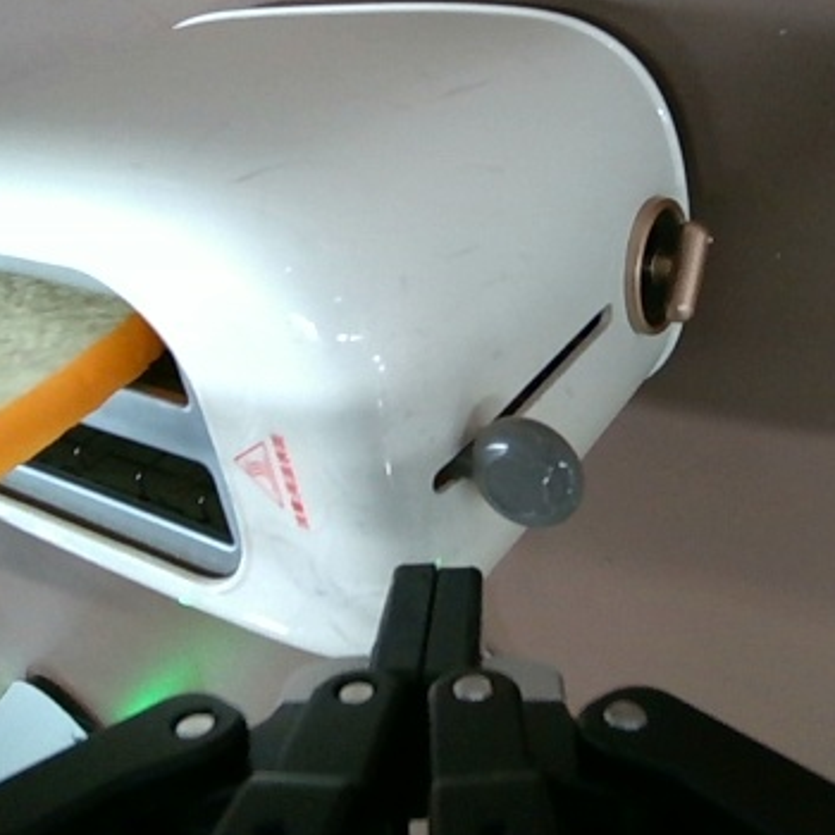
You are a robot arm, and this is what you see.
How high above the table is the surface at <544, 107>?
It's 6.5 cm up.
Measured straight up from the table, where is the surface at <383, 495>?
Its height is 15.7 cm.
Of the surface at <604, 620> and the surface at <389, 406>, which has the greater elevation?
It's the surface at <389, 406>.
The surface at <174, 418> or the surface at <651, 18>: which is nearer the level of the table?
It's the surface at <651, 18>.
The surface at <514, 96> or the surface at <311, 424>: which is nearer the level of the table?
The surface at <514, 96> is lower.
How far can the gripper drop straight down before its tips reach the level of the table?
The drop is 17.5 cm.
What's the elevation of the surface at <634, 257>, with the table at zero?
Its height is 5.7 cm.
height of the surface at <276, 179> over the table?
Its height is 13.9 cm.
